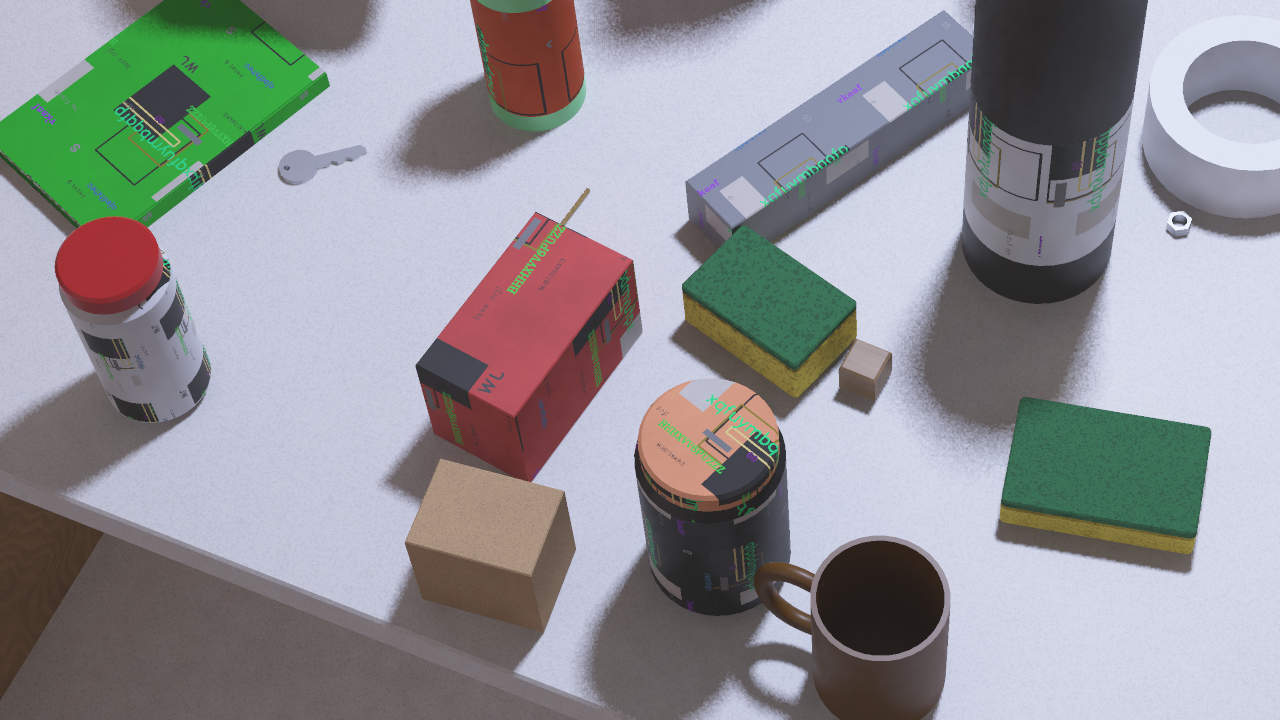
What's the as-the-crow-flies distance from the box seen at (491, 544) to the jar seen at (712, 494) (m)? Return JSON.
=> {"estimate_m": 0.14}
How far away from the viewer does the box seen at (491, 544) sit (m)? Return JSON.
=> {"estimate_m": 1.38}
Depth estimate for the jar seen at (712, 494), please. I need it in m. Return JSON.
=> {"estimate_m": 1.31}
